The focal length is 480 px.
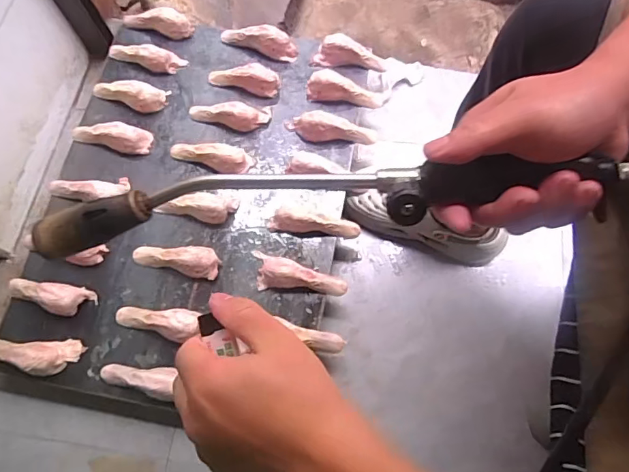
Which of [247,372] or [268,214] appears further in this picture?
[268,214]

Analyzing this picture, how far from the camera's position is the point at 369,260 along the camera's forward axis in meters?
0.841

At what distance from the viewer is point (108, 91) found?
874mm

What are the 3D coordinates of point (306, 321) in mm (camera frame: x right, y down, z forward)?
(-13, 132, 745)

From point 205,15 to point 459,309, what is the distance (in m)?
0.856

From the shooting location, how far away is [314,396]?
0.265 m

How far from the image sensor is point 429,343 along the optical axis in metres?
0.784

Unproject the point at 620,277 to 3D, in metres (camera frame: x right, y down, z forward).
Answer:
(0.268, 0.036, 0.425)

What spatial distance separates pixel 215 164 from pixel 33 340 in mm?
394

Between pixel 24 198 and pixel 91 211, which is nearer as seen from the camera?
pixel 91 211

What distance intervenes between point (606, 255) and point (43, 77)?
940mm

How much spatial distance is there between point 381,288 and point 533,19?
18.83 inches

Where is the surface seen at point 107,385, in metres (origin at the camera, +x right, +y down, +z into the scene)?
(-0.306, 0.221, 0.714)

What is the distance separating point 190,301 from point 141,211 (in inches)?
18.77

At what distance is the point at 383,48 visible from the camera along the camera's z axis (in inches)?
44.72

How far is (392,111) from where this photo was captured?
0.945m

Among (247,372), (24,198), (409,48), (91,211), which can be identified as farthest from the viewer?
(409,48)

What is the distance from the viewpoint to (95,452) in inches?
29.06

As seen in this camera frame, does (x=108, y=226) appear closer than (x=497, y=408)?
Yes

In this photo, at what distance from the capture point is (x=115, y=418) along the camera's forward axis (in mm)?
755

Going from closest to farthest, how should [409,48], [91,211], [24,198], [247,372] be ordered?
1. [247,372]
2. [91,211]
3. [24,198]
4. [409,48]

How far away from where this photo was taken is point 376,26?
116.5 centimetres

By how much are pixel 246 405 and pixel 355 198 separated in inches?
22.83
